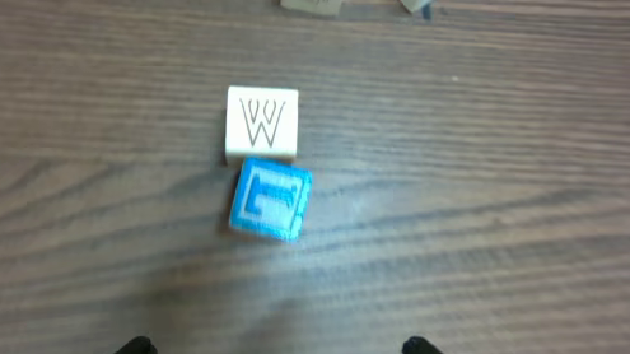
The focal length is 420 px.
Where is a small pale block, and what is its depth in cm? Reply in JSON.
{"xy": [261, 107], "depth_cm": 17.6}
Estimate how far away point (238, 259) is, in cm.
20.0
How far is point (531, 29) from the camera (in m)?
0.220
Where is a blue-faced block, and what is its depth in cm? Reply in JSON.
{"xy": [273, 195], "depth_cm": 17.3}
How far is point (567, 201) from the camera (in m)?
0.212
